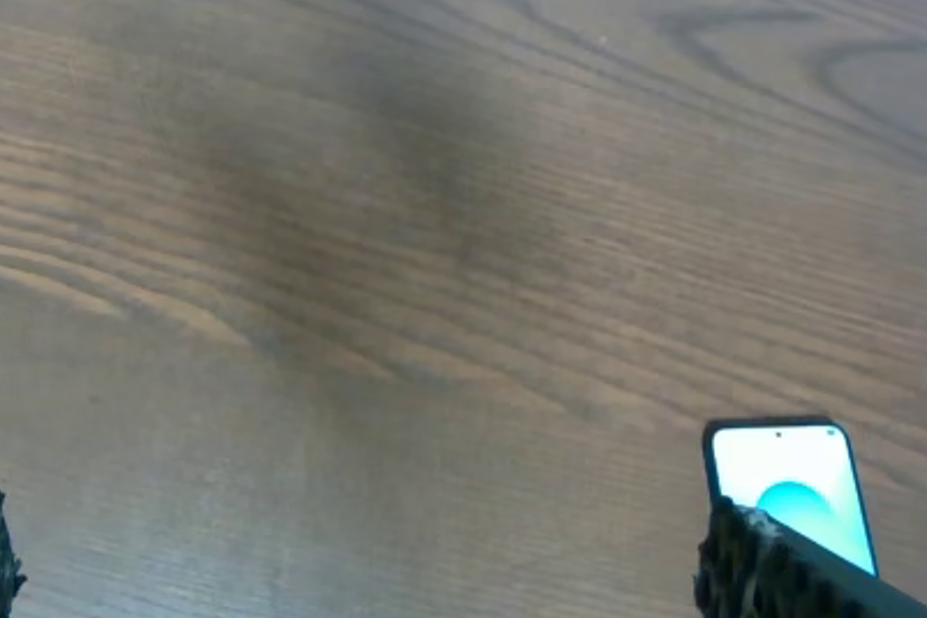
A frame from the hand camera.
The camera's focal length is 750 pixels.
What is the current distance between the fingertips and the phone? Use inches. roughly 13.7 inches
